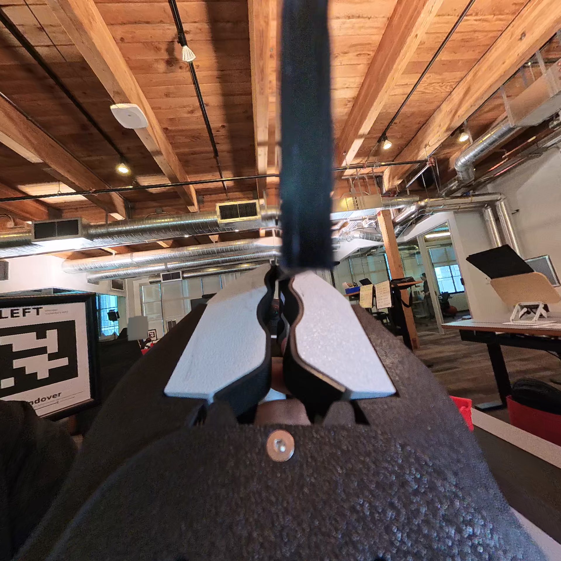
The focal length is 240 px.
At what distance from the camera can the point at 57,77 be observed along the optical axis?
2164mm

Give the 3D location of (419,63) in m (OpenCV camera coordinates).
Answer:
(1.503, -2.350, 2.546)

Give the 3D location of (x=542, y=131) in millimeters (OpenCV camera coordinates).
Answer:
(3079, -1753, 2767)

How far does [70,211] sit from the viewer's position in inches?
158.20

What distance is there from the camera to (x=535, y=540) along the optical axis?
0.946ft

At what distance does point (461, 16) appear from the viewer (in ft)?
6.926

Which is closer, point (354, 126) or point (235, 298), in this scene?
point (235, 298)

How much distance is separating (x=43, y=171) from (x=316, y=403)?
4.719 m

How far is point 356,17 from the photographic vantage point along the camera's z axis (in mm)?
2054

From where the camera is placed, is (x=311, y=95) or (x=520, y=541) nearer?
(x=520, y=541)

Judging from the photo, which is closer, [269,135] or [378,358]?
[378,358]

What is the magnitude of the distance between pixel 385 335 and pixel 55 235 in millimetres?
4787

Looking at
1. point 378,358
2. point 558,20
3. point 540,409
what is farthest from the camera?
point 558,20

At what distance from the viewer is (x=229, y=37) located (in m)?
2.060

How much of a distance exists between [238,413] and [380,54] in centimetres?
331.8

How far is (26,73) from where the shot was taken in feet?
6.913

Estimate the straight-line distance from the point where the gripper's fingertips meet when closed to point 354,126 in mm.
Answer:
3594

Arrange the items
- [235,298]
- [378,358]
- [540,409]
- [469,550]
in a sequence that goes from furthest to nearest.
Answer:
[540,409]
[235,298]
[378,358]
[469,550]

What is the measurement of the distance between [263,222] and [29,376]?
3688 millimetres

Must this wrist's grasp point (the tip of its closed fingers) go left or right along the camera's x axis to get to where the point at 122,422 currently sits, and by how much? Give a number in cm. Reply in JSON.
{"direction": "left", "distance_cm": 3.8}

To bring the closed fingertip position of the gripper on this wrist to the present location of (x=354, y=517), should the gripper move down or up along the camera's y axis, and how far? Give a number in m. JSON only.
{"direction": "down", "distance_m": 0.049}

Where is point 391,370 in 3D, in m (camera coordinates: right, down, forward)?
(0.032, 0.026, 0.069)

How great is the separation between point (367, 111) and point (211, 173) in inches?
96.60

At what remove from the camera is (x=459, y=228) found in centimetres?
463.5

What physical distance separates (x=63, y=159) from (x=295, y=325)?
13.766 ft

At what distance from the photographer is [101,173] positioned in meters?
3.466

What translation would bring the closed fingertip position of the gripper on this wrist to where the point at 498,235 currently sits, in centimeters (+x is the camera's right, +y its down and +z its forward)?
(403.6, -81.8, 422.3)
